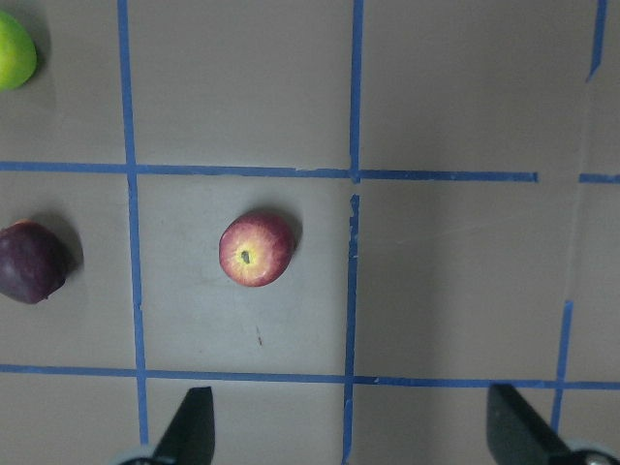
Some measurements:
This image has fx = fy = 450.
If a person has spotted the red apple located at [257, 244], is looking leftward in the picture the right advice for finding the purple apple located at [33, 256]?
Yes

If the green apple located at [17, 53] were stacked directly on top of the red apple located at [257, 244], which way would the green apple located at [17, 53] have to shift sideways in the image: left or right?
Right

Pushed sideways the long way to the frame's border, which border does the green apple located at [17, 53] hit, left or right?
Right

